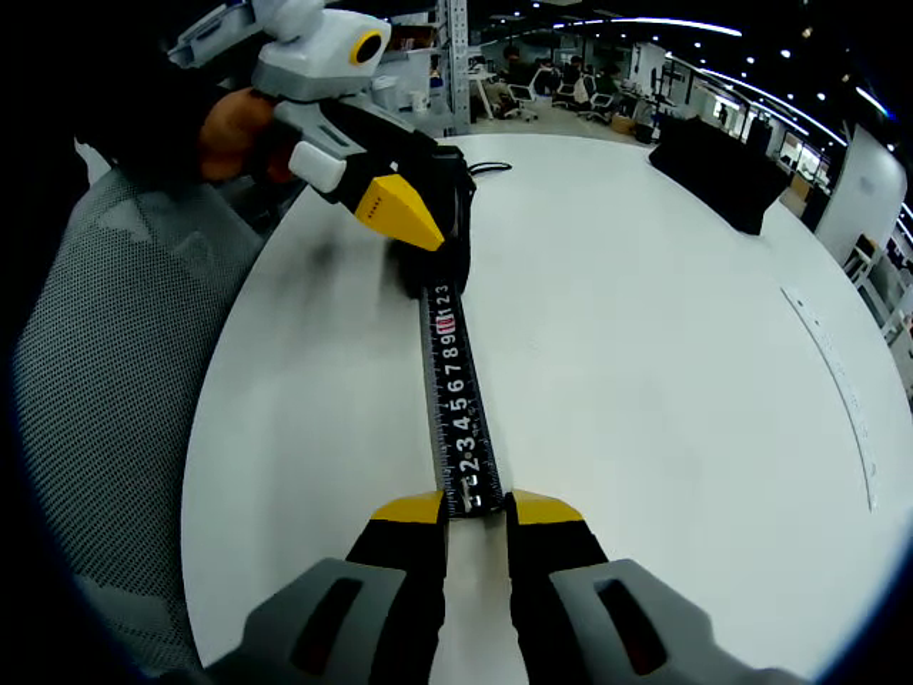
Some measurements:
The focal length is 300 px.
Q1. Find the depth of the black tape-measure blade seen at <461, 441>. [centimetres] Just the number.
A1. 12.8

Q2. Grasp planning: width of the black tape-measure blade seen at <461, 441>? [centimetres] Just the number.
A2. 2.5

